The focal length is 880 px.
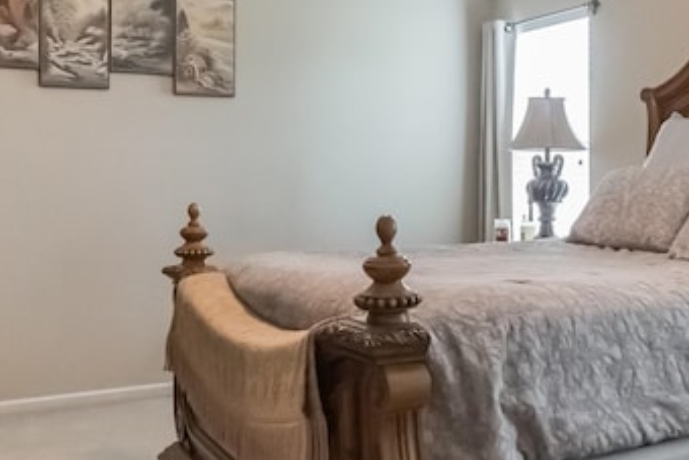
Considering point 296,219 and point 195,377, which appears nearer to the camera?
point 195,377

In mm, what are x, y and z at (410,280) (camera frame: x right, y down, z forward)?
(182, 138, 2413)

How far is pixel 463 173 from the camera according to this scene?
557cm

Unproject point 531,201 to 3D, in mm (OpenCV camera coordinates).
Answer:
(1031, -154, 4751)

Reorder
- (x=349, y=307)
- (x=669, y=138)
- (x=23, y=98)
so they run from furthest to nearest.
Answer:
(x=23, y=98) > (x=669, y=138) > (x=349, y=307)

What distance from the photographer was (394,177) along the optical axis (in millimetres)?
5361

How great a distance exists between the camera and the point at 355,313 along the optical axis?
2035mm

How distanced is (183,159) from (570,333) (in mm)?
3219

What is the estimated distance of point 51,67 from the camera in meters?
4.56

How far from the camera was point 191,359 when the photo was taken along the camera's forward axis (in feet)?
9.26

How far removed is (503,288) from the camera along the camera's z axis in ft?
6.95

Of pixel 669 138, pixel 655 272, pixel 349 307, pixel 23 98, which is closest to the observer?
pixel 349 307

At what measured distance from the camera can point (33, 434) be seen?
13.7 ft

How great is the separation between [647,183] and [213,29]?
2560mm

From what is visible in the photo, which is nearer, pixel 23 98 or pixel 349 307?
pixel 349 307

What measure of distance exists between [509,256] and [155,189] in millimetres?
2245

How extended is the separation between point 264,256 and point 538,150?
2.14 metres

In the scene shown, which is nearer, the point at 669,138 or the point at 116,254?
the point at 669,138

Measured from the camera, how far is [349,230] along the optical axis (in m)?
5.25

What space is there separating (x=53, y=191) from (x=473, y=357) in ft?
10.6

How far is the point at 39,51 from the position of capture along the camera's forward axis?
453 cm

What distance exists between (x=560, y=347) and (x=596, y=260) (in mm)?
1193

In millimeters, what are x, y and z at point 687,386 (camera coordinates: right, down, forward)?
(869, 397, 2170)
